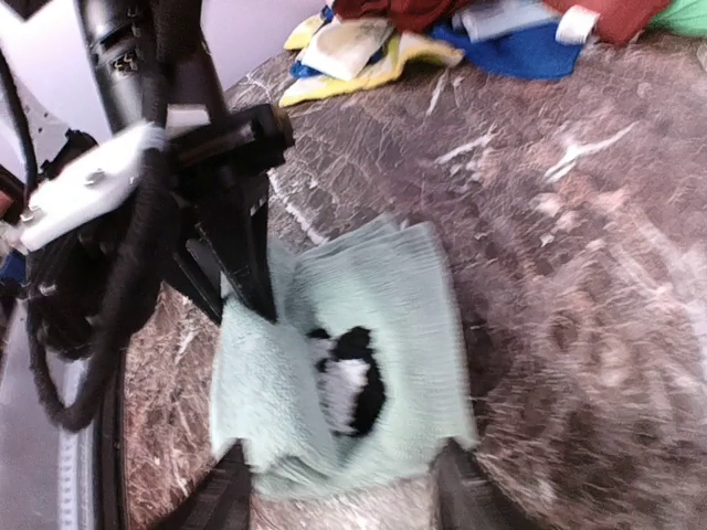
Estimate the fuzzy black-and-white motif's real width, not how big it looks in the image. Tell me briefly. About 28 millimeters across.
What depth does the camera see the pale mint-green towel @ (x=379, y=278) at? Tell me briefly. Roughly 185 millimeters.
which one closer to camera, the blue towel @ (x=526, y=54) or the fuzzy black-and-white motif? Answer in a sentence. The fuzzy black-and-white motif is nearer the lens.
